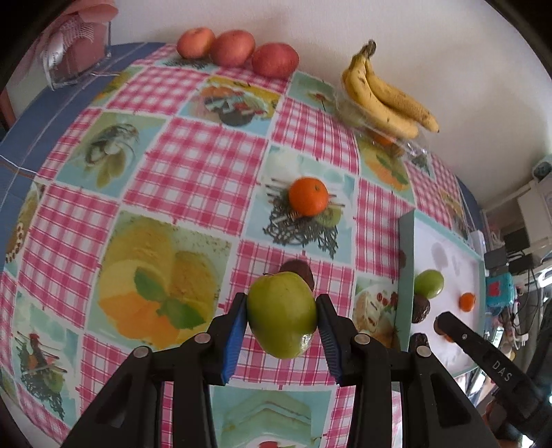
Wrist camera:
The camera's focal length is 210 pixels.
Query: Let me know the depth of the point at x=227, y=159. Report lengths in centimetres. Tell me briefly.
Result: The point at x=227, y=159 sits about 20.6 centimetres away.
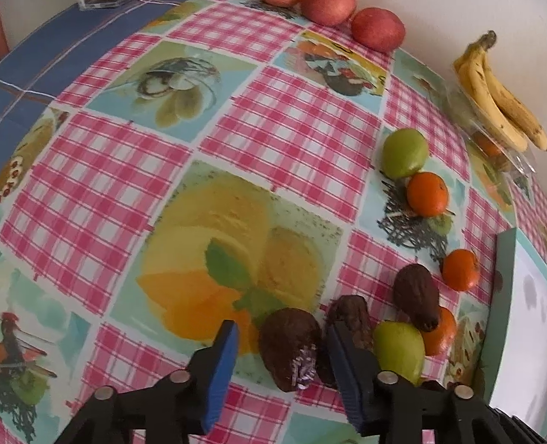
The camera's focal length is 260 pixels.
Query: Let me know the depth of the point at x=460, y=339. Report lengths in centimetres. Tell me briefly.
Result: The point at x=460, y=339 sits about 17.0 centimetres away.
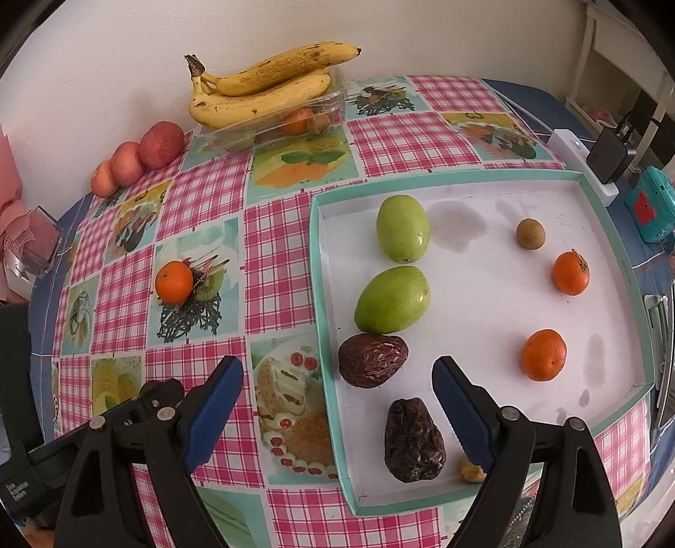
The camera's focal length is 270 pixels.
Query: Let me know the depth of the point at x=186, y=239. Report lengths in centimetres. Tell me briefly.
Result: The point at x=186, y=239 sits about 24.8 centimetres away.
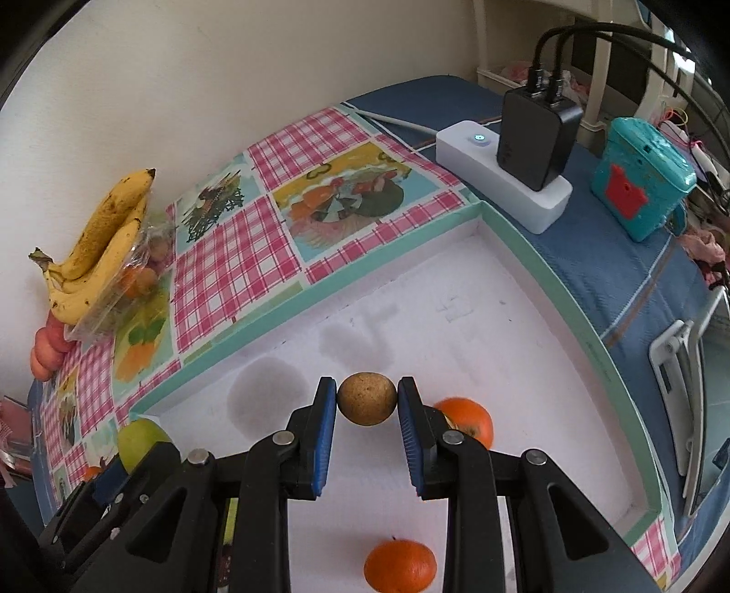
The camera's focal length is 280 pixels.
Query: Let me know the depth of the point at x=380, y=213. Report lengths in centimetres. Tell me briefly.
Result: The point at x=380, y=213 sits about 19.0 centimetres away.
